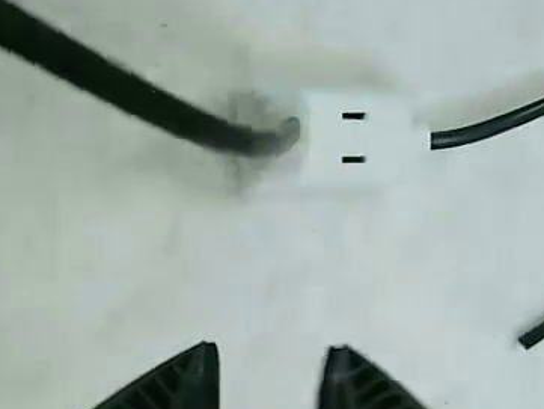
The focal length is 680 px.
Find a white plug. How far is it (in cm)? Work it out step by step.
Location: (363, 139)
Opposite edges: (332, 89), (334, 187)
Apparent size = sqrt((334 - 332)^2 + (187 - 89)^2) = 98 px
Physical size: about 2.8 cm
Distance from the camera = focal length * physical size / apparent size = 680 * 2.8 / 98 = 19.4 cm
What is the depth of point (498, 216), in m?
0.215
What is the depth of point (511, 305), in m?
0.220
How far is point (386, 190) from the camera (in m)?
0.209
